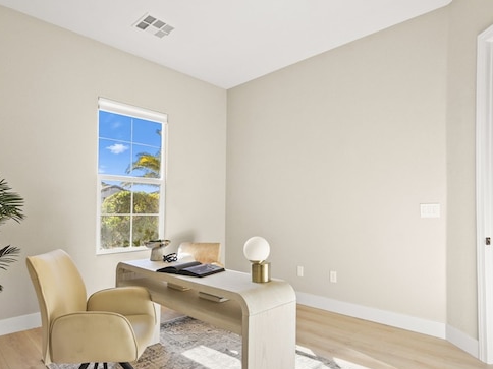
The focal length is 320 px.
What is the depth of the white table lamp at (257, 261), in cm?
167.5
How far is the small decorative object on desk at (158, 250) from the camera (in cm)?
234.0
